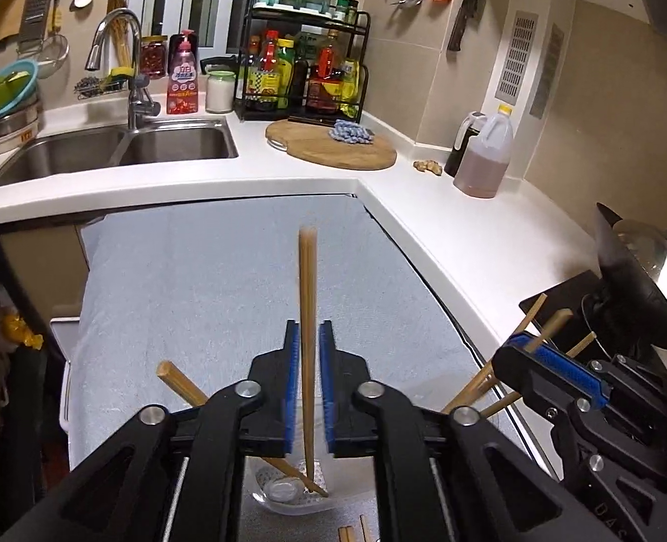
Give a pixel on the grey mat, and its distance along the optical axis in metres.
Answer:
(219,277), 0.407 metres

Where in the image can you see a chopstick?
(308,307)

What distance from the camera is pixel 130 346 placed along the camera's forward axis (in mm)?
294

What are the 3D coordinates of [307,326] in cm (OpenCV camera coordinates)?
(-0.9, 2.1, 11.5)

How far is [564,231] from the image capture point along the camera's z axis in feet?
2.315

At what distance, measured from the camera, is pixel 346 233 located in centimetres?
54.0

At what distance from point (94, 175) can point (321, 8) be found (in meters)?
0.799

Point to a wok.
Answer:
(650, 287)

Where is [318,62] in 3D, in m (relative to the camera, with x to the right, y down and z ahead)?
(-0.036, -0.653, 0.808)

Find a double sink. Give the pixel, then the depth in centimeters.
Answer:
(129, 147), 64.1 centimeters

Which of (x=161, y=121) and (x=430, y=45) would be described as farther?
(x=161, y=121)

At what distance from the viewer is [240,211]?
1.727 feet

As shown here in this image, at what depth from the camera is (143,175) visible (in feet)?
1.582

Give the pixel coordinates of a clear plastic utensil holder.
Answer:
(294, 495)

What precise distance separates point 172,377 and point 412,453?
7.2 cm

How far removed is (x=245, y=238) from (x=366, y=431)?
0.443 m

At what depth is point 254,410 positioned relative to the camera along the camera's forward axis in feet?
0.242

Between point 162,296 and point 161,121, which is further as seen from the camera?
point 161,121

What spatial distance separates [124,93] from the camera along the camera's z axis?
711mm

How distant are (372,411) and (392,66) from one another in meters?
0.959

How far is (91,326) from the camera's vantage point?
0.960ft

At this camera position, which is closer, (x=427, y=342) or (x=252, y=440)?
(x=252, y=440)
